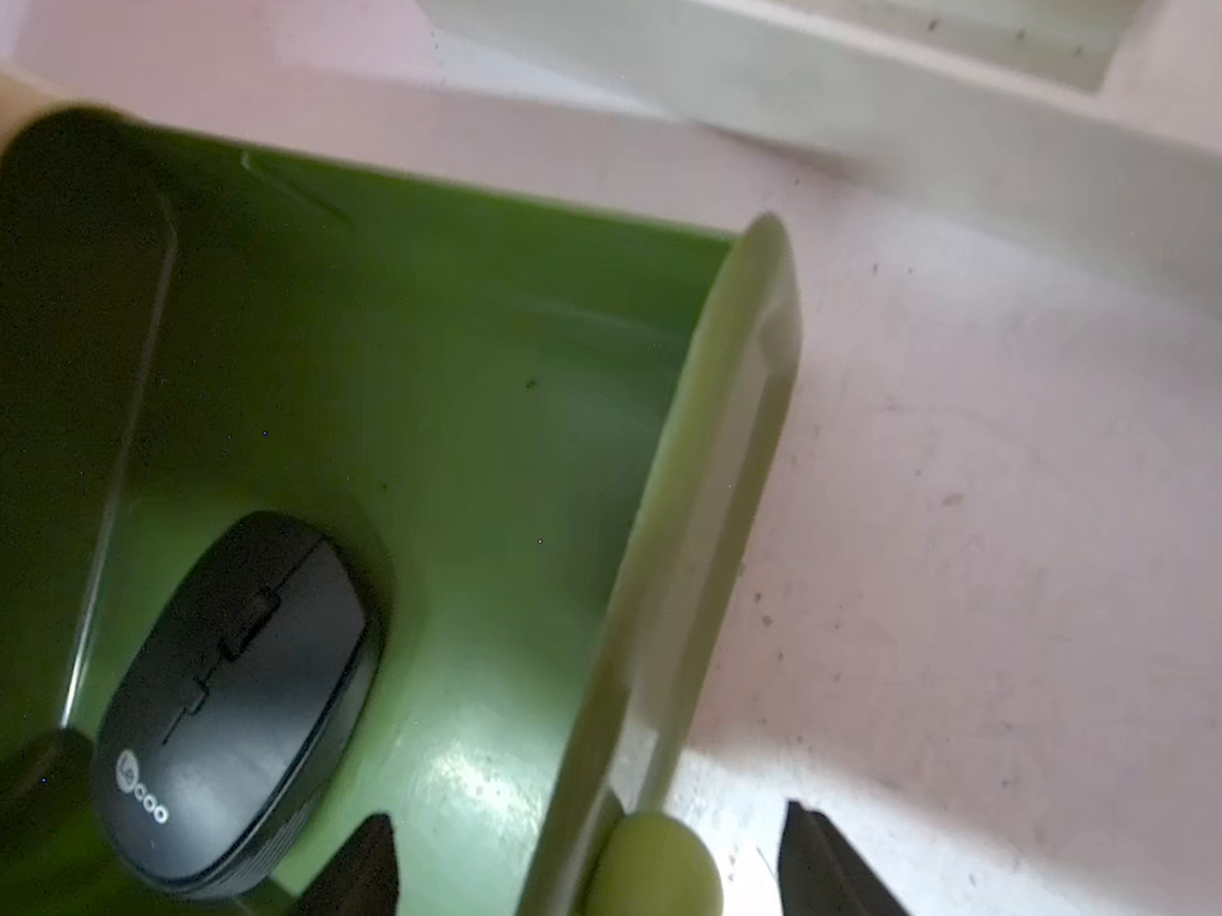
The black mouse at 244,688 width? 65 mm
